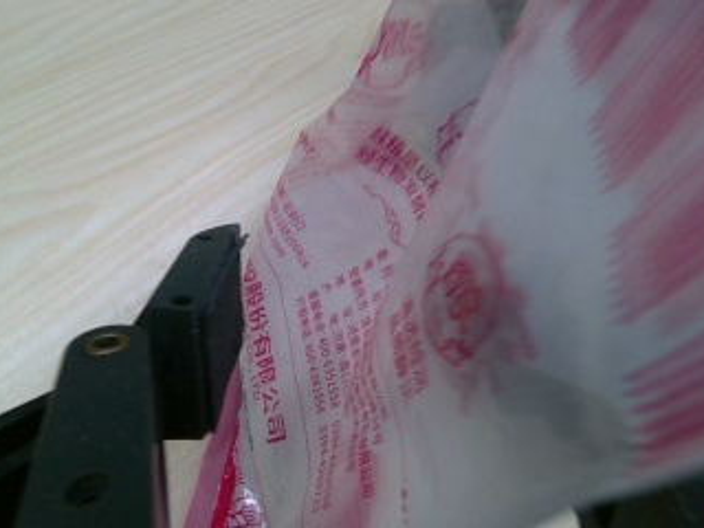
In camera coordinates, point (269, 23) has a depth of 317mm.
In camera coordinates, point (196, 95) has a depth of 263mm.
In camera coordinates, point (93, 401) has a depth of 58mm.
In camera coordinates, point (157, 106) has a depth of 251mm.
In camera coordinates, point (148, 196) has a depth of 220mm.
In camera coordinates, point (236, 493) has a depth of 164mm.
